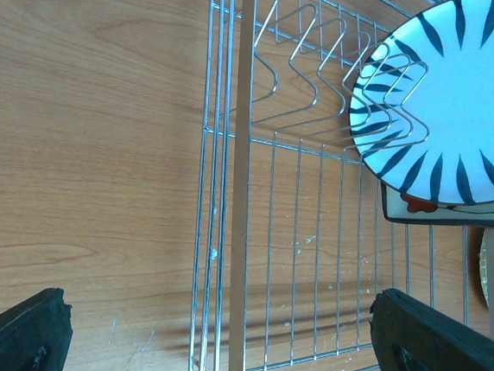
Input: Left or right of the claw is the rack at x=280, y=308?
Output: Going by the photo, right.
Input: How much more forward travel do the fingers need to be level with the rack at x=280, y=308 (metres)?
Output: Roughly 0.177 metres.
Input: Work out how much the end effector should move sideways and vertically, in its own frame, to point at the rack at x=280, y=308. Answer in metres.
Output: Move the gripper 0.058 metres to the right and 0.171 metres down.
